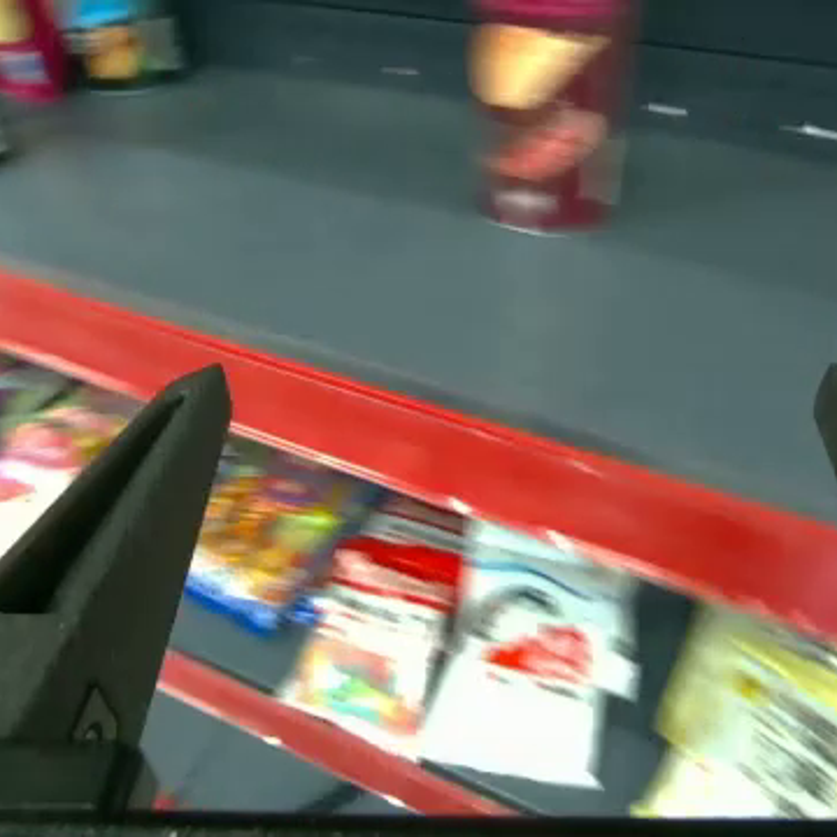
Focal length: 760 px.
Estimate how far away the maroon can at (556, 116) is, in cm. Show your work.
Actual size ≈ 6.3 cm
Edges: (487, 116), (619, 116)
Size in the image = 619 - 487 = 132 px
Depth = focal length * actual size / size in the image = 760 * 6.3 / 132 = 36.3 cm
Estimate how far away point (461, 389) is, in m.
0.308
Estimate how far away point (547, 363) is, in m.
0.321
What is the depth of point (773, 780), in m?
0.589
